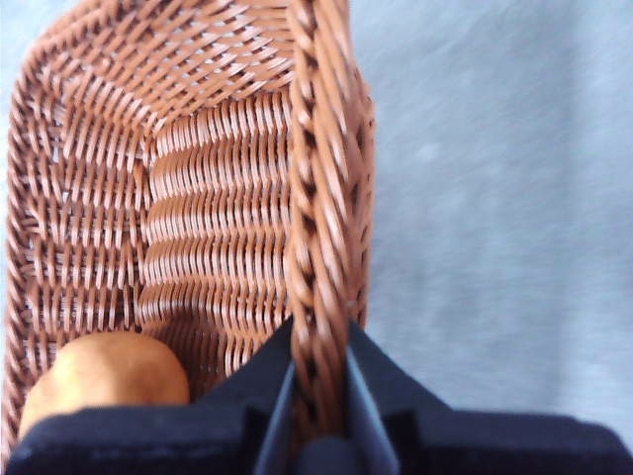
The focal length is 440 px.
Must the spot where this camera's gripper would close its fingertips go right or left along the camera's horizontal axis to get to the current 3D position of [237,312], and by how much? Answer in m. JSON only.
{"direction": "left", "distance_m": 0.034}

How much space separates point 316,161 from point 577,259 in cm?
16.9

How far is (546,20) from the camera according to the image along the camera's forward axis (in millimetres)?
248

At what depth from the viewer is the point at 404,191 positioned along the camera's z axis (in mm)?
262

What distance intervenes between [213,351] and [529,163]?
182mm

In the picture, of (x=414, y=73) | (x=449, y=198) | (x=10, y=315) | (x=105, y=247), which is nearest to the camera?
(x=10, y=315)

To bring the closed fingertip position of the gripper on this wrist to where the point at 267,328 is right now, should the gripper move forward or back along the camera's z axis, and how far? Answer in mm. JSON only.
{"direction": "forward", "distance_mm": 34}

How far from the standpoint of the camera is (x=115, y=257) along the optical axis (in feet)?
0.735

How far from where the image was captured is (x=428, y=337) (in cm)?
23.6

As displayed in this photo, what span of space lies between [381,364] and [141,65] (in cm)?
16.7

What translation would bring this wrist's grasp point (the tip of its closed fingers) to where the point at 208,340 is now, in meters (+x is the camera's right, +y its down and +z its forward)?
(-0.048, 0.018, 0.052)

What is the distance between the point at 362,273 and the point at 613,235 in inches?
5.56

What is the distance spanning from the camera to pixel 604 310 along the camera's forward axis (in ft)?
0.667

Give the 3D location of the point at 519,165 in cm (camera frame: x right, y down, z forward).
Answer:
(10.3, -3.7, 23.6)

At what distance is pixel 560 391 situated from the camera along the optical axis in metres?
0.203

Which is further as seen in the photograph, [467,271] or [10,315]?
[467,271]

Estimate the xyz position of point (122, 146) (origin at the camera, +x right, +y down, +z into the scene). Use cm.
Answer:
(-10.2, -4.5, 22.6)

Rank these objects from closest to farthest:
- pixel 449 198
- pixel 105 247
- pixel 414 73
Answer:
pixel 105 247, pixel 449 198, pixel 414 73

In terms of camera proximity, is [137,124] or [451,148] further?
[451,148]

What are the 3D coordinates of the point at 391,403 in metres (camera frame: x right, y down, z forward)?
(0.012, 0.031, 0.083)

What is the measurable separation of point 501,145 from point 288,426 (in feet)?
0.653

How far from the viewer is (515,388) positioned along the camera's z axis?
212 millimetres

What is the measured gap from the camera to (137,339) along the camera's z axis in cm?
18.3

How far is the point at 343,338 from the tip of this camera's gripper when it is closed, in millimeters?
26

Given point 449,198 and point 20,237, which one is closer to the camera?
point 20,237

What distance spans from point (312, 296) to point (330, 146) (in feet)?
0.109

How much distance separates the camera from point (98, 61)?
194 millimetres
